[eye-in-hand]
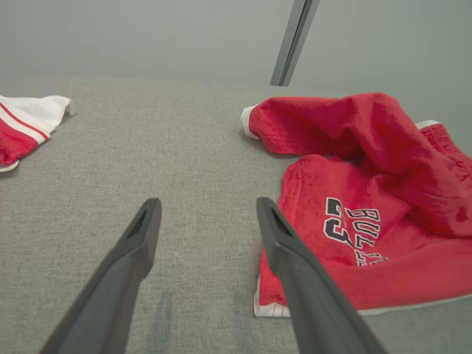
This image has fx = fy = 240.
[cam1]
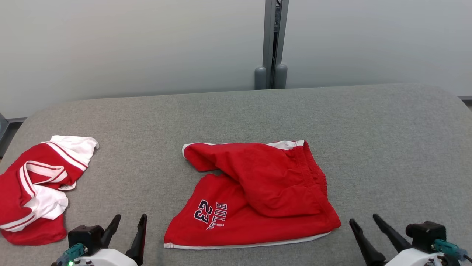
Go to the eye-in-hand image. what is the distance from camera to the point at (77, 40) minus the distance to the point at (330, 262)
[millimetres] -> The point at (77, 40) sits 346 millimeters further back.
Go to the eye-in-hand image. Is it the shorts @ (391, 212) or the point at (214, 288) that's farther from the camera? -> The more distant is the shorts @ (391, 212).
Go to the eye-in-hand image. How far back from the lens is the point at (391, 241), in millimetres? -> Its depth is about 211 millimeters.
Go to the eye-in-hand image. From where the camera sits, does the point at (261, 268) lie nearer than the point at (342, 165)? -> yes
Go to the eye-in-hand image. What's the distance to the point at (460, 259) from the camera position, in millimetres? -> 200 millimeters, roughly.
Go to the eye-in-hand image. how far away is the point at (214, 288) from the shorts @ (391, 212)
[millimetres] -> Roughly 156 millimeters in a straight line.
